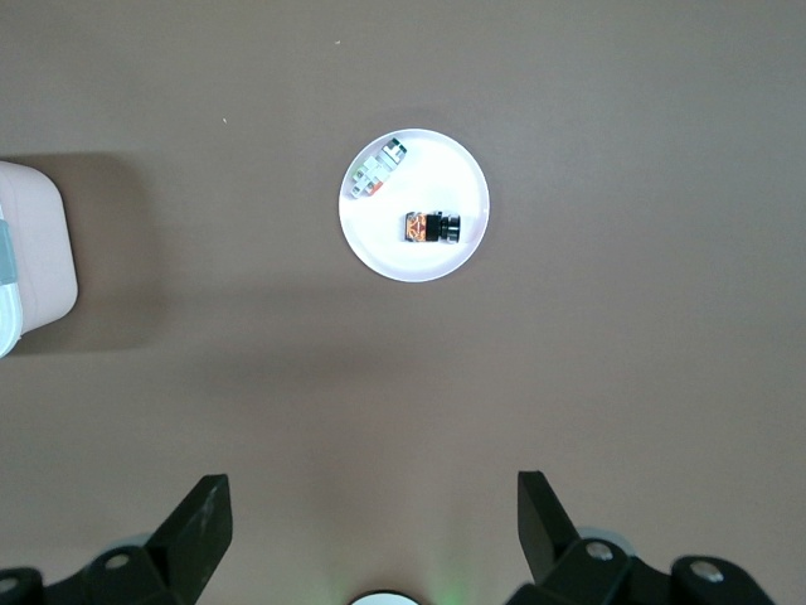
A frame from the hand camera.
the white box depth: 552 mm
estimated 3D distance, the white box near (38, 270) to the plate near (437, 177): 477 mm
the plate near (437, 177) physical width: 185 mm
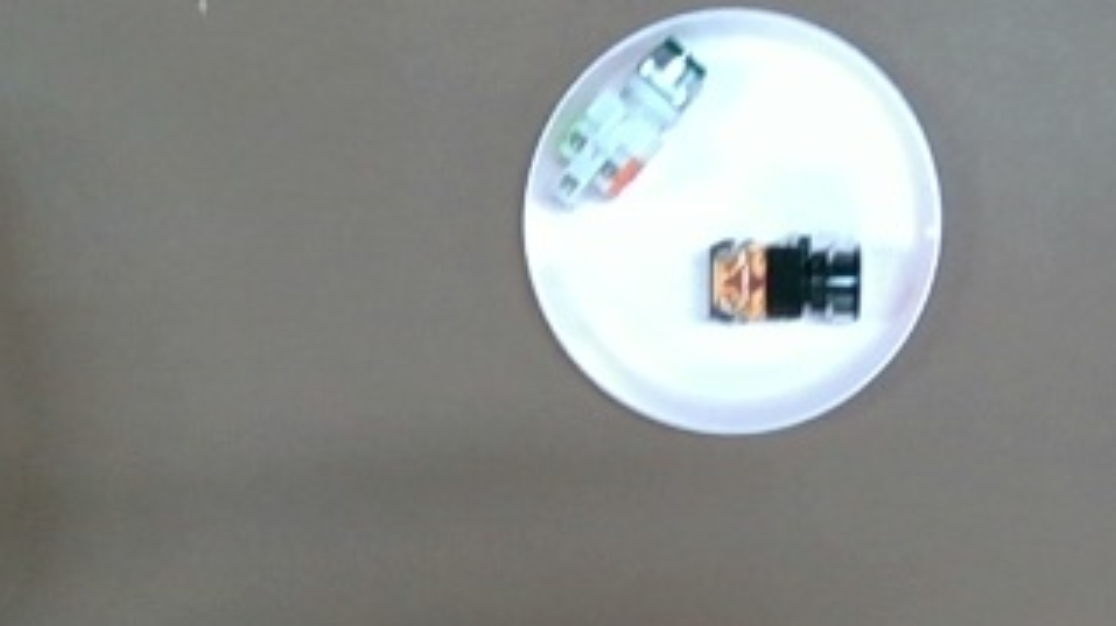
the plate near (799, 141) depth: 604 mm
